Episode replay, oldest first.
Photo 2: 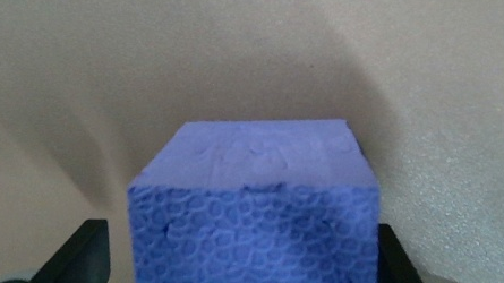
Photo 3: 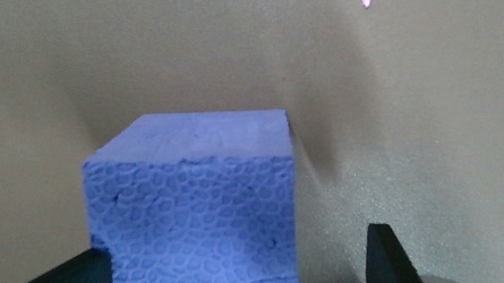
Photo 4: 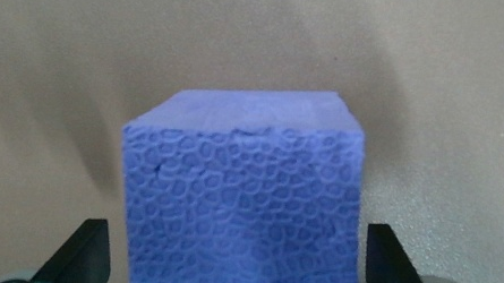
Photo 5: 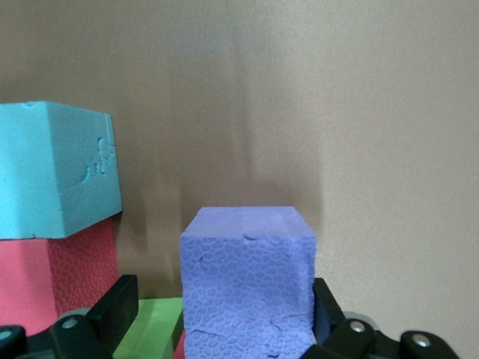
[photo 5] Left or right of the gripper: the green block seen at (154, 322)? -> Left
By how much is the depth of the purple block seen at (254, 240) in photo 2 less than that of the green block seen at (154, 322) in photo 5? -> 0.063m
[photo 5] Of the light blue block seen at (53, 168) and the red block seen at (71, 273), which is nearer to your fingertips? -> The red block
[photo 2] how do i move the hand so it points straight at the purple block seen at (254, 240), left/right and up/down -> Right 0.008m, then up 0.030m
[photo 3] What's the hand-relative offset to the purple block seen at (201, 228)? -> Left 0.007m, then up 0.025m, then back 0.040m
